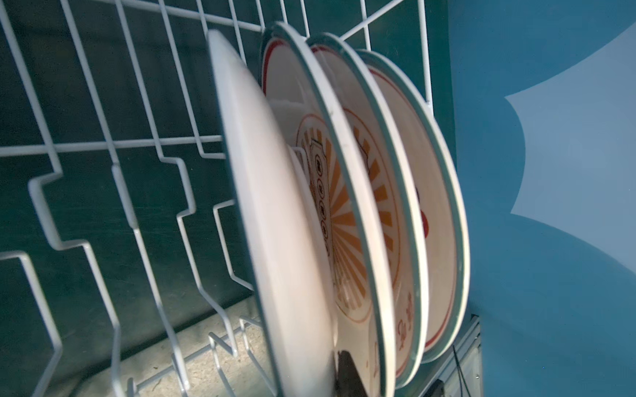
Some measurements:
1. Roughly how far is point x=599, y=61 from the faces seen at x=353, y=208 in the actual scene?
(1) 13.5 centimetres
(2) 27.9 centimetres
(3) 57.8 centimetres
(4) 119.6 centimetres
3
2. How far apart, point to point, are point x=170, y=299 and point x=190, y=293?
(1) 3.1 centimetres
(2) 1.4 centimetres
2
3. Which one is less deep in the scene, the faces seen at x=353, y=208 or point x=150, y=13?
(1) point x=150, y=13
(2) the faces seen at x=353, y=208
2
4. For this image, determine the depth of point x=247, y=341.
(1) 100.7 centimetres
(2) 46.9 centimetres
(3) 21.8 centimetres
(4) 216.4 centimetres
3
